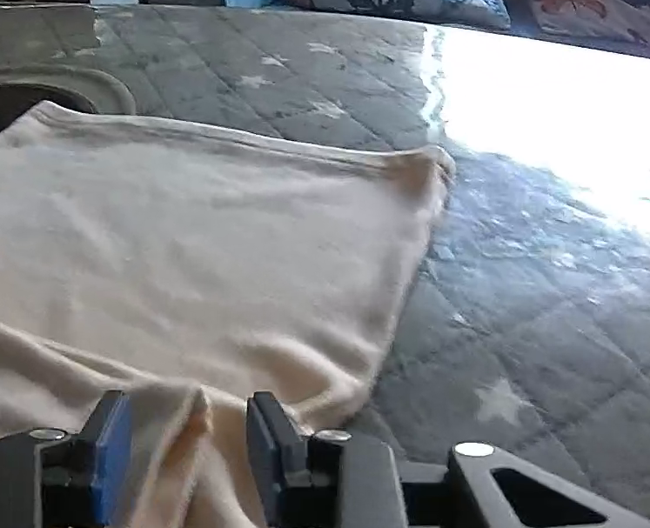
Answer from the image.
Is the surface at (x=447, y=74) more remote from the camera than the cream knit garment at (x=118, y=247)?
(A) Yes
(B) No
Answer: A
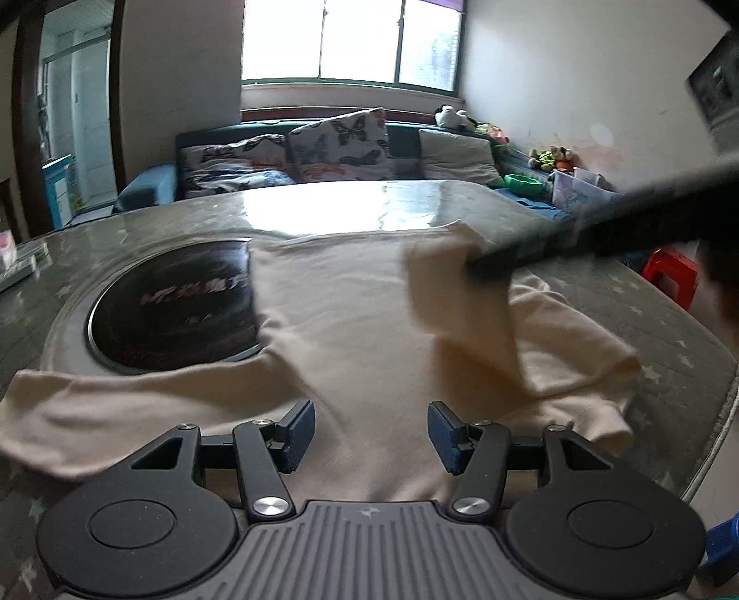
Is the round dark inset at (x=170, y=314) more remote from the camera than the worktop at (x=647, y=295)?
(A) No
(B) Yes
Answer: A
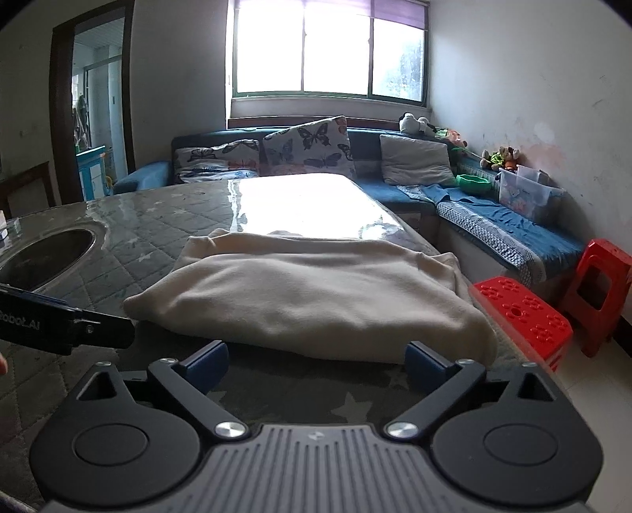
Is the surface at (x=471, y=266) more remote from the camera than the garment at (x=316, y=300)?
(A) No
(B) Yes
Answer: B
